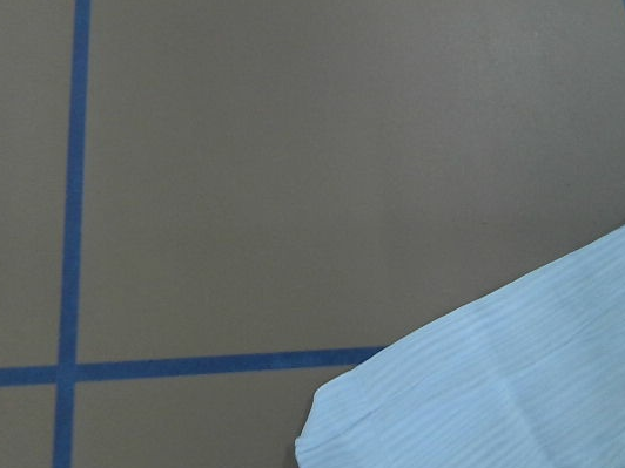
Estimate depth: the spot at pixel (459, 272). (Unit: inches) Answer in a sentence.
Seen from the camera, the spot at pixel (459, 272) lies at a depth of 13.8 in.
I'd like to know the distance between the spot at pixel (578, 124) and the spot at pixel (129, 256). (Unit: inches) Answer in a sentence.
The real-world distance between the spot at pixel (578, 124) and the spot at pixel (129, 256) is approximately 12.5 in.
How much deeper does the spot at pixel (579, 131) sit in the image than the spot at pixel (7, 85)? (Unit: inches) Answer in a sentence.
The depth of the spot at pixel (579, 131) exceeds that of the spot at pixel (7, 85) by 2.3 in.
The spot at pixel (280, 289) vs the spot at pixel (578, 124): is the first one farther from the camera? (yes/no)
no
Could you estimate how far the spot at pixel (129, 256) is from the camera? (Unit: inches) Answer in a sentence.
The distance from the camera to the spot at pixel (129, 256) is 12.6 in.
